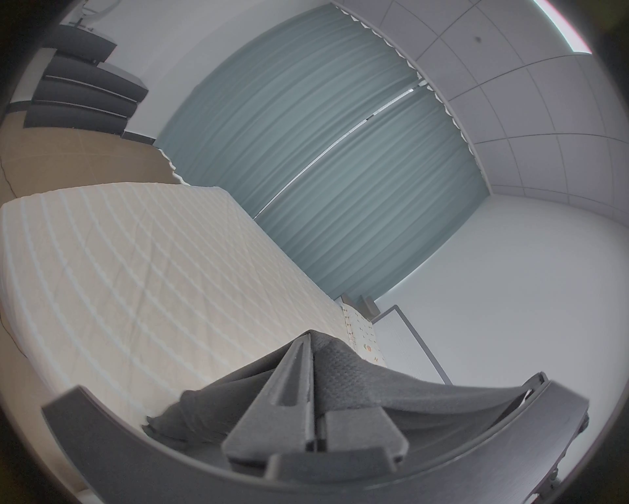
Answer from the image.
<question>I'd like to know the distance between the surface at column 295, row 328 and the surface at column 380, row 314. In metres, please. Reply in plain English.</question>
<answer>Straight line: 1.32m.</answer>
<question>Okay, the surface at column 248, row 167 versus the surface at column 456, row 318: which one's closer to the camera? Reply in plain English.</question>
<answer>It looks like the surface at column 456, row 318 is nearer.</answer>
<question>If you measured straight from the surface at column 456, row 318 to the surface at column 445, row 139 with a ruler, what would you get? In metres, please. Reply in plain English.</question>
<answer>Estimated: 1.91m.</answer>
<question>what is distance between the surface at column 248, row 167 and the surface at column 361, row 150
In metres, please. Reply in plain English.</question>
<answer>Looks like 1.13m.</answer>
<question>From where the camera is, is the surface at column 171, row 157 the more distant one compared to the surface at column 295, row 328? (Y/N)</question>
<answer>Y.</answer>
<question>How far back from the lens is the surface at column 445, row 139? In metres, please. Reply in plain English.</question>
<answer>The camera is 1.42m from the surface at column 445, row 139.</answer>
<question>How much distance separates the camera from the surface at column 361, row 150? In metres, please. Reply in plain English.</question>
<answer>1.48m.</answer>
